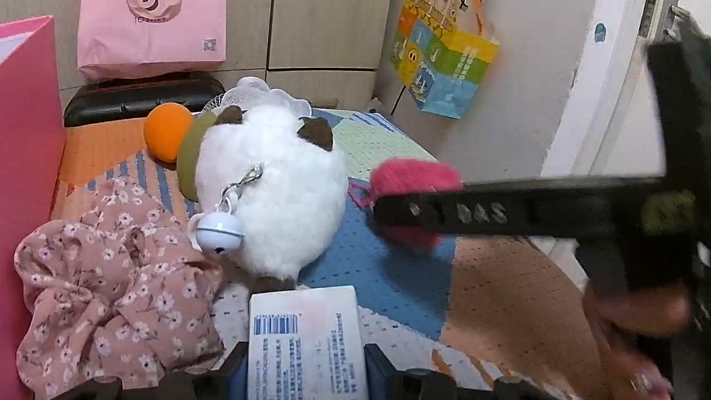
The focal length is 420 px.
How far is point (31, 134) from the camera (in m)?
0.187
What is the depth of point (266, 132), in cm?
18.2
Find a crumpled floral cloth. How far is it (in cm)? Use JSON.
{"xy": [115, 290], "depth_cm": 15.3}
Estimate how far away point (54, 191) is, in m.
0.251
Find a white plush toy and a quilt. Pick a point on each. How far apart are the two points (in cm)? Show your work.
White plush toy: pixel (271, 195), depth ≈ 17.4 cm
Quilt: pixel (495, 273), depth ≈ 23.7 cm
Gap in the image plane ≈ 13.6 cm
Depth gap = 23.7 − 17.4 = 6.3 cm
Distance = √(gap in the image plane² + depth gap²) = √(13.6² + 6.3²) = 15.0 cm
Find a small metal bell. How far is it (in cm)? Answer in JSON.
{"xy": [215, 234], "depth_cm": 16.2}
